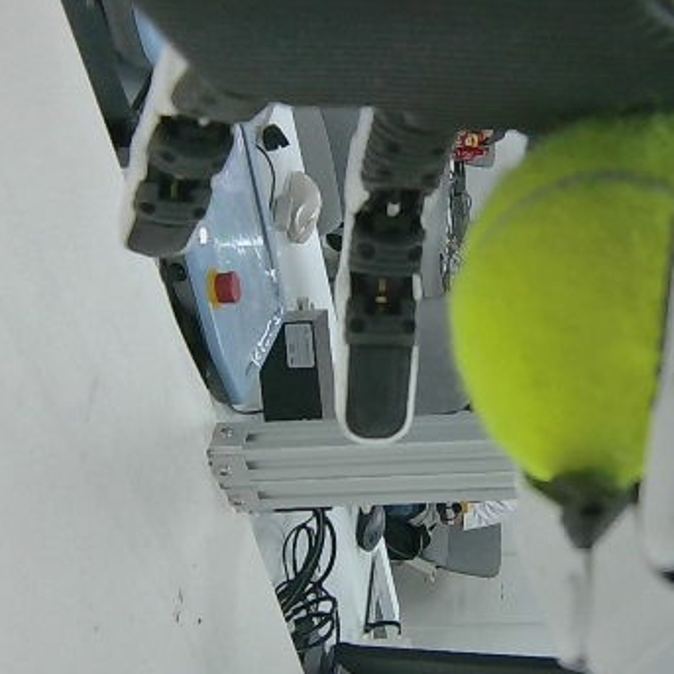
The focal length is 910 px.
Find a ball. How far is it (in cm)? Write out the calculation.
Pixel: (582, 309)
Endpoints: (539, 480), (577, 124)
Size in pixels = √((577 − 539)² + (480 − 124)²) = 358 px
Real size ≈ 4.5 cm
Distance = focal length × real size / size in pixels = 910 × 4.5 / 358 = 11.4 cm
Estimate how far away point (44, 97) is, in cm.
44.7
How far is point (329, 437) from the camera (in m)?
0.642
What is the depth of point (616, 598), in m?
0.093
